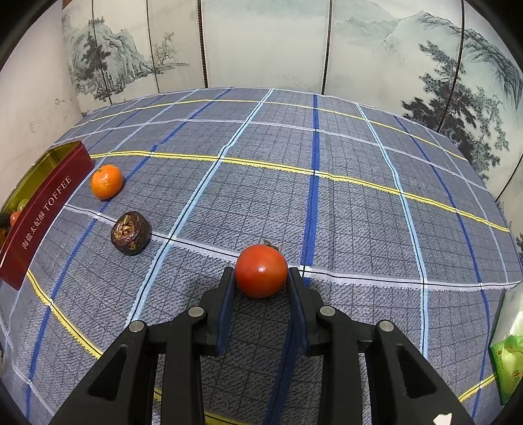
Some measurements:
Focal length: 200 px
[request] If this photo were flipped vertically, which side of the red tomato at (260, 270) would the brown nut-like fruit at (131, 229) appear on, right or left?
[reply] left
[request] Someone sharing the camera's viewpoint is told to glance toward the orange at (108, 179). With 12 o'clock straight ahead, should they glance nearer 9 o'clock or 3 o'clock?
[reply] 9 o'clock
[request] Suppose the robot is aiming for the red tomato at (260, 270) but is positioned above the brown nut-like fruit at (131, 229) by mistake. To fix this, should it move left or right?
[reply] right
